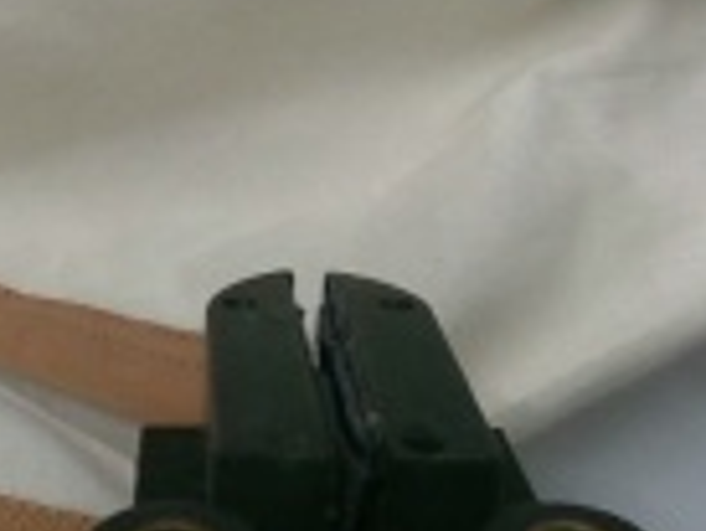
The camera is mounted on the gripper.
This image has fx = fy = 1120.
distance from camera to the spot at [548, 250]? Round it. About 5 inches from the camera.
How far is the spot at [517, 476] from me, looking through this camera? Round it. It's 3 inches away.
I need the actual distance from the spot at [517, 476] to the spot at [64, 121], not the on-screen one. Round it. ~3 inches
